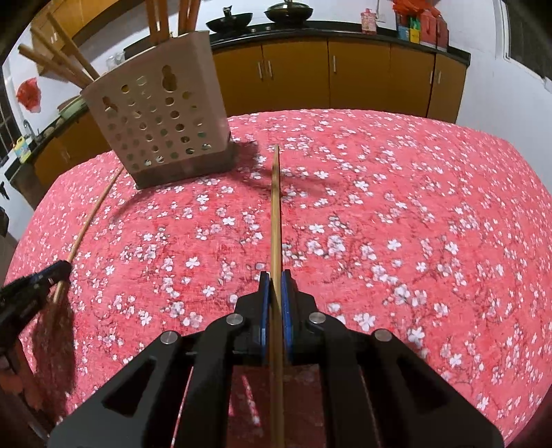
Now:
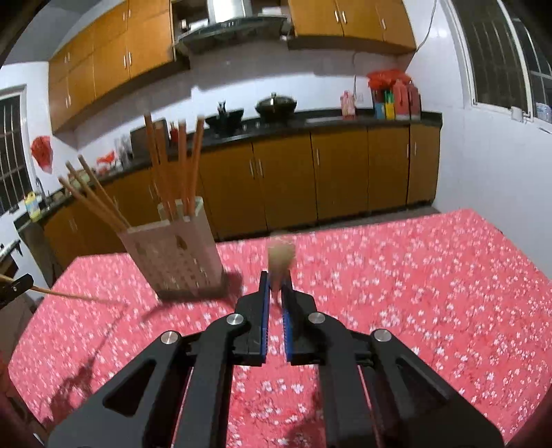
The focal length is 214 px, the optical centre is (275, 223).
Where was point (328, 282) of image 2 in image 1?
[382, 158]
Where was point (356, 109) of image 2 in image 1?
[378, 28]
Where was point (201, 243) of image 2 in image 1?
[201, 79]
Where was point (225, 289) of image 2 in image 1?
[233, 160]
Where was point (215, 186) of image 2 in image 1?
hidden
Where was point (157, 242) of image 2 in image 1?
[134, 85]
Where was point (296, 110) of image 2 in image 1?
[311, 19]
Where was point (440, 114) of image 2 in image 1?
[468, 54]
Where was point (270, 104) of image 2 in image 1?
[283, 8]
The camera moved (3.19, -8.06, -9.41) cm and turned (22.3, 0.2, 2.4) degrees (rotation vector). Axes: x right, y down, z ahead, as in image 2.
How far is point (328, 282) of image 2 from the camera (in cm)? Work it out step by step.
Match in image 1: (382, 158)
Lens distortion: too large to triangulate
Depth by eye ≈ 30.6 cm
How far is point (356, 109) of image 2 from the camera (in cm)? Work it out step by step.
Match in image 1: (378, 28)
Lens distortion: too large to triangulate
Depth by eye ≈ 165.3 cm
